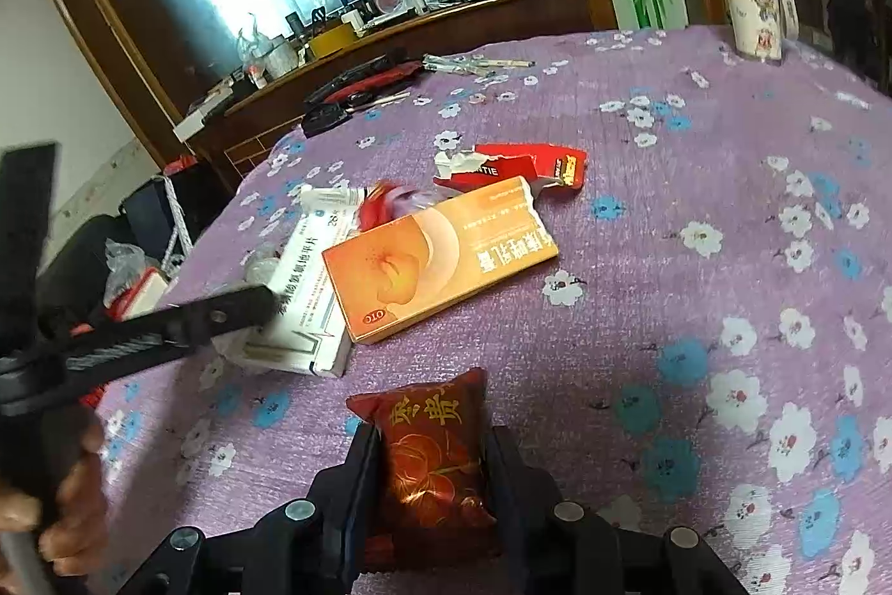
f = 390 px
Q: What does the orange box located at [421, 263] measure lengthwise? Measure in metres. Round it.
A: 0.10 metres.
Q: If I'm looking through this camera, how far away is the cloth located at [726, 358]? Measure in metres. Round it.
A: 0.12 metres.
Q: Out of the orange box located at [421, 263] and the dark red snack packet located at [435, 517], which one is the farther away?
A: The orange box.
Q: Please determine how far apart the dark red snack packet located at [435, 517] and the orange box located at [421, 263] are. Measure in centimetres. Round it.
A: 11 centimetres.
